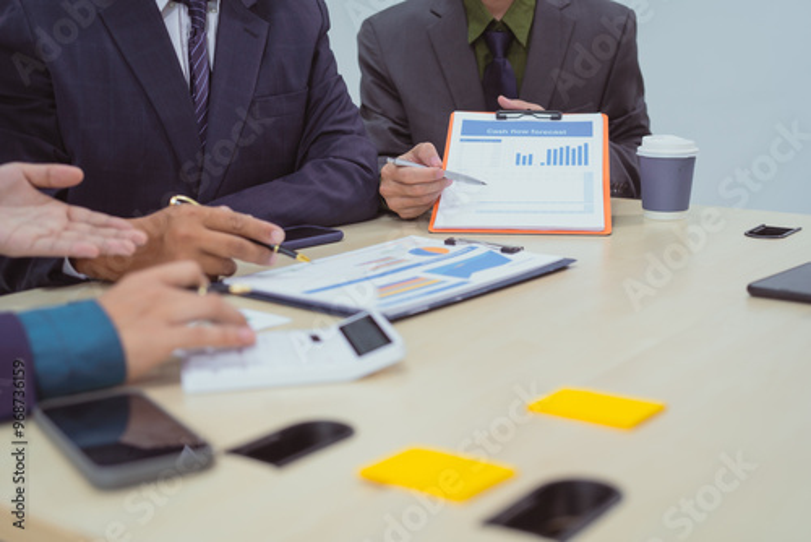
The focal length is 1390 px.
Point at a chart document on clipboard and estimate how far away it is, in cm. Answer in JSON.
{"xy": [527, 176], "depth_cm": 169.0}
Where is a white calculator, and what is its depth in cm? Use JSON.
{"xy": [297, 357], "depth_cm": 115.3}
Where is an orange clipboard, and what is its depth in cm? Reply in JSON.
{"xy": [537, 231], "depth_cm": 162.5}
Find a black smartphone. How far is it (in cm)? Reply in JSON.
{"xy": [122, 438], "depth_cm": 102.8}
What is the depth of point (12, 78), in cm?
157.9
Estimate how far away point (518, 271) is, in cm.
140.0
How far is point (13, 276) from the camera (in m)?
1.442
